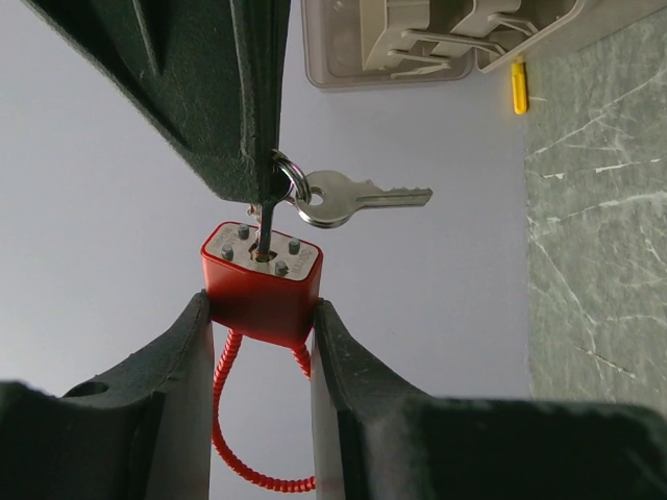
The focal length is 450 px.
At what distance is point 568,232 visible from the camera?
2.012 feet

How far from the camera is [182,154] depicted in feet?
0.349

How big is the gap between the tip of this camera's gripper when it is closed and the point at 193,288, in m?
0.556

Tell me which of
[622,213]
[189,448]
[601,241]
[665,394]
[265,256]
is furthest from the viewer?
[601,241]

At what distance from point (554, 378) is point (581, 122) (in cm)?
34.9

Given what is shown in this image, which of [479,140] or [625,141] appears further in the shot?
[479,140]

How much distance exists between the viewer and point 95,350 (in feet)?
2.164

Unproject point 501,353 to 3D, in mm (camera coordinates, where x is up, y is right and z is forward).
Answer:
(-165, 265, 740)

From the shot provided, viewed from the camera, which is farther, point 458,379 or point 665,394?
point 458,379

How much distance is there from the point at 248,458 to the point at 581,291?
0.546 meters

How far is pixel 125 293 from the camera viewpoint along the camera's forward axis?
65.7cm

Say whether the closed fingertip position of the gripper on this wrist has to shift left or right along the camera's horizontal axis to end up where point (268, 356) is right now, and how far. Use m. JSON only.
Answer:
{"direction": "left", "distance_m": 0.083}

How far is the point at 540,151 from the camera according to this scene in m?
0.667

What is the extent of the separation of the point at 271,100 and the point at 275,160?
0.014 metres

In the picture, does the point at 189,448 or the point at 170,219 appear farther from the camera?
the point at 170,219

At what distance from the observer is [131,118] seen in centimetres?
63.5

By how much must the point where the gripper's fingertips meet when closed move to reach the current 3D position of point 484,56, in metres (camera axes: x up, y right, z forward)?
(0.247, 0.197, 0.401)

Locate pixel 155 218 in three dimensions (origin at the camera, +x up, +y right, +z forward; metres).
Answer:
(0.048, -0.267, 0.652)

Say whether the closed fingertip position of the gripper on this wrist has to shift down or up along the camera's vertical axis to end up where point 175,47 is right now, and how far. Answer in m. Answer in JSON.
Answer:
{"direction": "up", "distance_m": 0.062}

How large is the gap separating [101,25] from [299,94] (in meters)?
0.613

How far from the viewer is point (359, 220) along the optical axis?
0.703 metres

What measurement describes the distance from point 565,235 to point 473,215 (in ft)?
0.448

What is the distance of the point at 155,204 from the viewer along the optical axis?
65.1 cm

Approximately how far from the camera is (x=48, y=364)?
65.4 cm

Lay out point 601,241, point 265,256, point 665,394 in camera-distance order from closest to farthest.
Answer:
point 265,256
point 665,394
point 601,241

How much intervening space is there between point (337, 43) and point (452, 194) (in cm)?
28.1

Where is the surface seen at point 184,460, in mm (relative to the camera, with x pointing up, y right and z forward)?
(-36, -26, 75)
